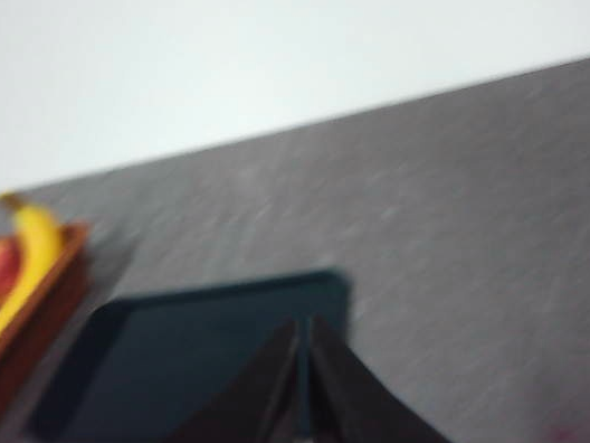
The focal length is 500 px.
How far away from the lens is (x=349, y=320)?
40.4 cm

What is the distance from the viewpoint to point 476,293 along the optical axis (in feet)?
1.26

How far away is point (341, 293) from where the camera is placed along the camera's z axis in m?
0.42

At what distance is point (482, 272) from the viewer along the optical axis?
401mm

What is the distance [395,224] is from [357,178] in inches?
4.17

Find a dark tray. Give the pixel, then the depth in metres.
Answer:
(203,355), 0.421 metres

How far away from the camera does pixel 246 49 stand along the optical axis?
2.295 ft

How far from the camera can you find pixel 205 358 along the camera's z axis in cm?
41.7

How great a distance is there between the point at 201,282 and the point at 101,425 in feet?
0.52

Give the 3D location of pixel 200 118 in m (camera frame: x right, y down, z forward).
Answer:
(-0.145, -0.159, 0.771)

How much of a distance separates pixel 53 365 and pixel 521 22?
653mm

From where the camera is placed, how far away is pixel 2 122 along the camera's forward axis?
834 mm

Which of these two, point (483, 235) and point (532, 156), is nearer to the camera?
point (483, 235)

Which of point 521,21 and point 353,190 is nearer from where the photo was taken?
point 353,190

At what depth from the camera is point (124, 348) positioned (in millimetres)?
460

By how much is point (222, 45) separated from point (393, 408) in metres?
0.69

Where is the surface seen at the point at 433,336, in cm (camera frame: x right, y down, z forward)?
(10.0, 8.3, 36.7)

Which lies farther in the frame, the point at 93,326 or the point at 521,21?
the point at 521,21
